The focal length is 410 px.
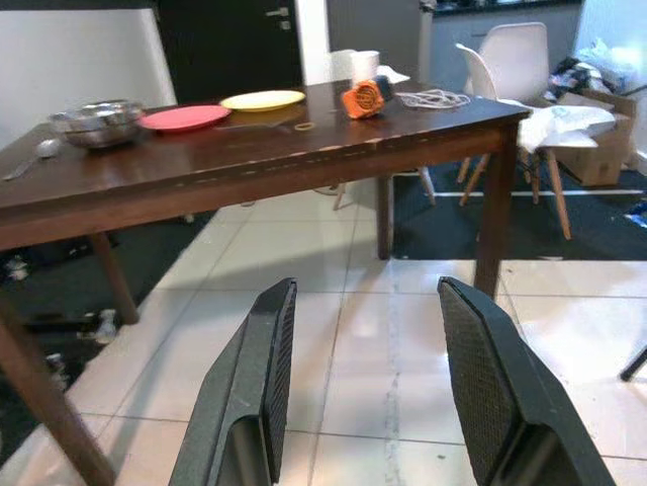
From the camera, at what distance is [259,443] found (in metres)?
0.068

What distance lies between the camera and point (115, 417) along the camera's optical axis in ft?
3.503

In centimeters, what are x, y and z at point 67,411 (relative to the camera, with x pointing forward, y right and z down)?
(80.3, -51.2, 35.4)

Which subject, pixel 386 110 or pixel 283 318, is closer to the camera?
pixel 283 318

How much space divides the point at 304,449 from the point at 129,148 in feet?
2.520

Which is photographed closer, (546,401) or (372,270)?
(546,401)

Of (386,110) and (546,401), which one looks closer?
(546,401)

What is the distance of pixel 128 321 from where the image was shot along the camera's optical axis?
4.477 feet

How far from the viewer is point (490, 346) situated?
0.262 feet

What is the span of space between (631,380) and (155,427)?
1229 mm

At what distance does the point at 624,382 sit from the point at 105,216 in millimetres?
1255

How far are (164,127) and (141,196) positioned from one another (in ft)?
0.949

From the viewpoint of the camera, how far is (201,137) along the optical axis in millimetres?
784

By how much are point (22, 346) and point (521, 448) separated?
33.64 inches

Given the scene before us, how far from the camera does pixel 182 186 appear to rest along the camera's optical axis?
62.2 cm

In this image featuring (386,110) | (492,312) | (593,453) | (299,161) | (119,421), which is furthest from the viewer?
(119,421)

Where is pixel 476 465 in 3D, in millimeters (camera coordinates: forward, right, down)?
(83, 31, 47)

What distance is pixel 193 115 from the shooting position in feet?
3.016

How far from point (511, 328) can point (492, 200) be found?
0.833 meters

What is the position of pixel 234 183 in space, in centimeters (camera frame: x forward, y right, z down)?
(64.5, -14.4, -7.9)

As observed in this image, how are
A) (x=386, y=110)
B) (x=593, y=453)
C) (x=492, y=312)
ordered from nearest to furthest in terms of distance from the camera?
(x=593, y=453)
(x=492, y=312)
(x=386, y=110)

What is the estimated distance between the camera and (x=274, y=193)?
67.1cm

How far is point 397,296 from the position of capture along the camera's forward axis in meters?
1.401
